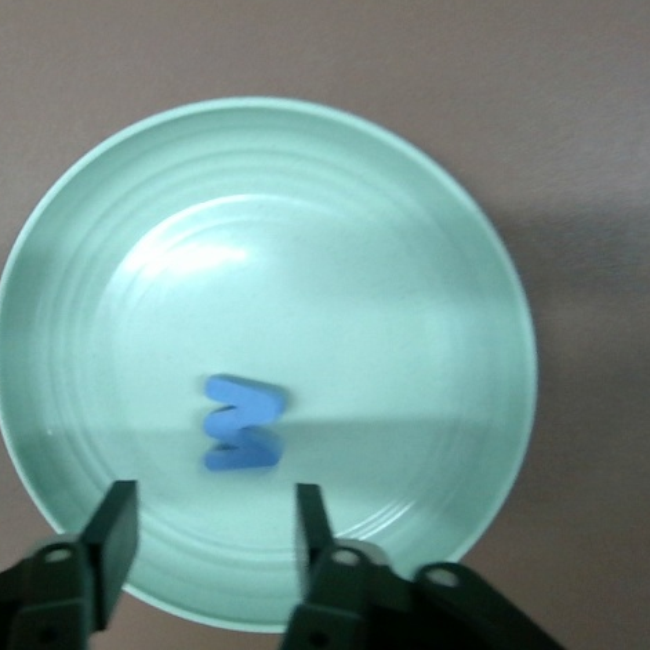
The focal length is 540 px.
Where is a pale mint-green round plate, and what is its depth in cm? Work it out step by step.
Position in the image: (273, 242)
Endpoints: (11, 455), (506, 255)
Size in the image = √((506 − 11)² + (455 − 255)²) = 534 px
Physical size ≈ 19.7 cm
Depth = focal length × physical size ÷ size in the image = 540 × 19.7 ÷ 534 = 19.9 cm
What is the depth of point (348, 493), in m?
0.215
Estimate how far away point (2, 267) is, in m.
0.228
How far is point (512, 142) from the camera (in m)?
0.191
